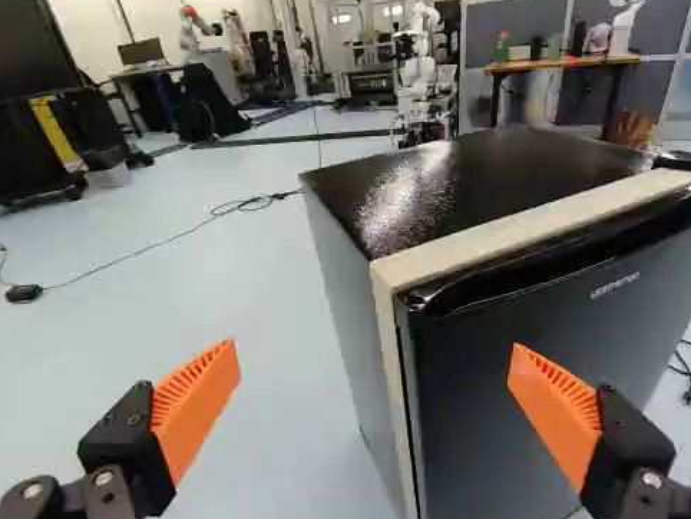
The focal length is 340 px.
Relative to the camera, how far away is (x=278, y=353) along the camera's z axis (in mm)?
1383

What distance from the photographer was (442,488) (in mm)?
427

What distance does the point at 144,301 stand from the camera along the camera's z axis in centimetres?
187.9

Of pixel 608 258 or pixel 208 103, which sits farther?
pixel 208 103

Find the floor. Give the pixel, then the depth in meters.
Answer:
(264, 489), 0.935 meters

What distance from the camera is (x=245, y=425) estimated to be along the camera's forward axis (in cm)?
112.6

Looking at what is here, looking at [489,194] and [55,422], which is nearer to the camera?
[489,194]

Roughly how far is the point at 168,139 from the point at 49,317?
4.890 metres

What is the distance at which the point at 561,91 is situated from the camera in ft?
9.478

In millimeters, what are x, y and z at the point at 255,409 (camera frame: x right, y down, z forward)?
(-298, 506, 1168)

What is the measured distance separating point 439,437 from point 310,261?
5.385ft

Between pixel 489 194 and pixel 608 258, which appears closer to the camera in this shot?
pixel 608 258

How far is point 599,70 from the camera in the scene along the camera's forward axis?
267.6cm

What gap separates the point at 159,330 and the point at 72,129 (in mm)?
3701

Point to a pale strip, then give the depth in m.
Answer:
(523,227), 0.336 m

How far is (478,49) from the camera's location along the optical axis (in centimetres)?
305.4

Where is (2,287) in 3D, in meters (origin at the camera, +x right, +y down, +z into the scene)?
(-2.143, 0.180, 2.306)

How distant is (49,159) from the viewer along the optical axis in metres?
3.644

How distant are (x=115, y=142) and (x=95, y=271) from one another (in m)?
2.492
